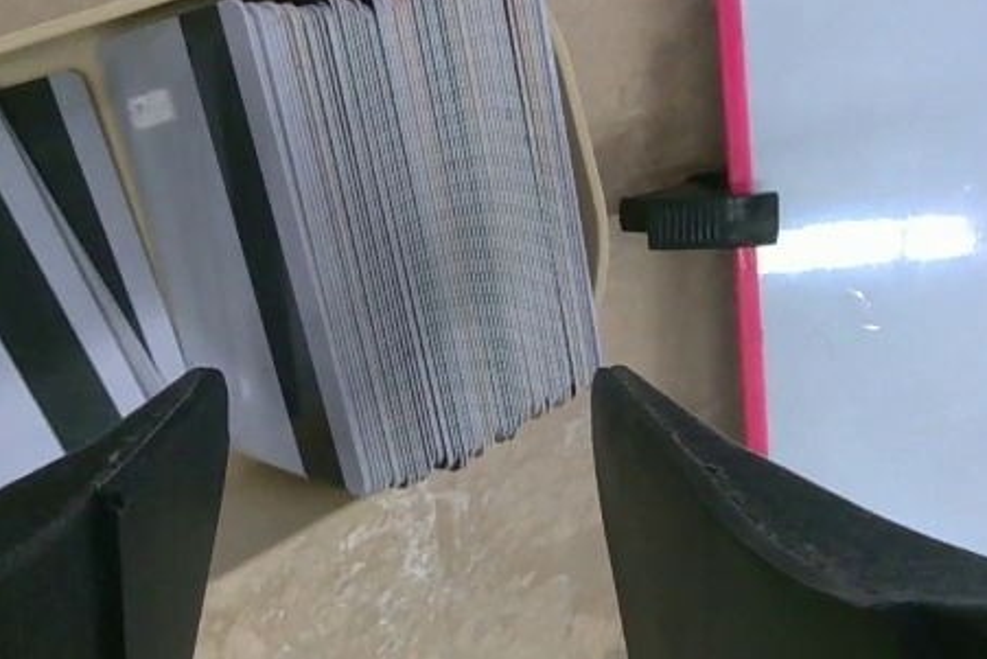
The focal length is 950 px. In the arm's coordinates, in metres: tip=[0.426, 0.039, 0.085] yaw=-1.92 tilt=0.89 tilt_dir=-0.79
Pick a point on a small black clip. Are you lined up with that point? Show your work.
Small black clip: pixel (692, 217)
Spot straight below the gripper: (365, 368)
Error right in the image ≈ 0.101 m
Error up in the image ≈ 0.023 m
Image right, in the arm's axes = (cos(yaw), sin(yaw)) = (cos(-1.92), sin(-1.92)) = (-0.342, -0.940)
Image up, in the arm's axes = (-sin(yaw), cos(yaw)) = (0.940, -0.342)
Move = error right × image right + error up × image up = 0.101 × (-0.342, -0.940) + 0.023 × (0.940, -0.342) = (-0.013, -0.103) m
Goal = tip + move = (0.426, 0.039) + (-0.013, -0.103) = (0.413, -0.064) m
Length of the move = √((-0.013)² + (-0.103)²) = 0.104 m
Lined up (within 0.02 m)? 0.104 ≥ 0.02, so no
